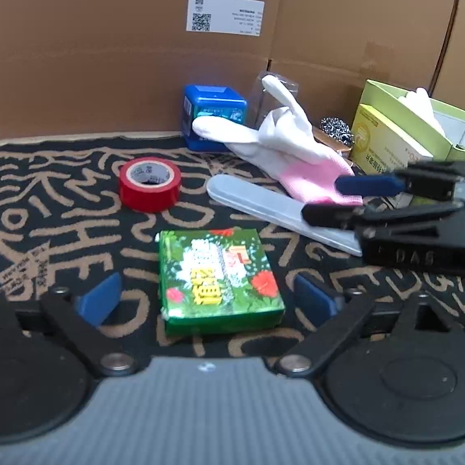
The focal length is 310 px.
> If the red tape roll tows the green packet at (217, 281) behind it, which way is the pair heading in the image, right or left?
left
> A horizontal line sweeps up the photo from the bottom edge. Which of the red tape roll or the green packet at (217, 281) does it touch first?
the green packet
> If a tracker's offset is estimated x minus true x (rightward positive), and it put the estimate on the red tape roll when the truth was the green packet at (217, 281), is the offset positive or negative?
negative
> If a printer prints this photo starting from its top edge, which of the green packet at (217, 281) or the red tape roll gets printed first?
the red tape roll
